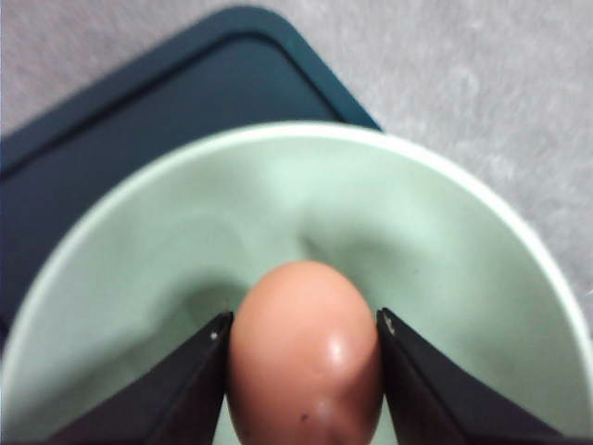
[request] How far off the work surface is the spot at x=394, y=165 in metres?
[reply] 0.058
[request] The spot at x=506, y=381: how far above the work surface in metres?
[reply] 0.046
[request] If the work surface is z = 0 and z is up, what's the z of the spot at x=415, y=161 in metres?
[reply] 0.062
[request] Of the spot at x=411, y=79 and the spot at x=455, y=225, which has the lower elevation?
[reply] spot at x=411, y=79
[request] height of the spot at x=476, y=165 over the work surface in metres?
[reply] 0.000
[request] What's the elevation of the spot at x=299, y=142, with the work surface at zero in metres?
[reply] 0.061
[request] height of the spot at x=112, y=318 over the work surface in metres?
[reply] 0.041
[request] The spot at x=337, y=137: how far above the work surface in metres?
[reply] 0.063
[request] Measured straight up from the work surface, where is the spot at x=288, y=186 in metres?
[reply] 0.044
